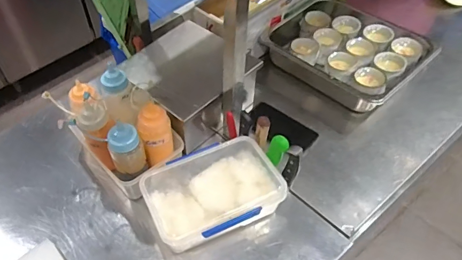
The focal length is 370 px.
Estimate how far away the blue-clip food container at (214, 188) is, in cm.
75.1
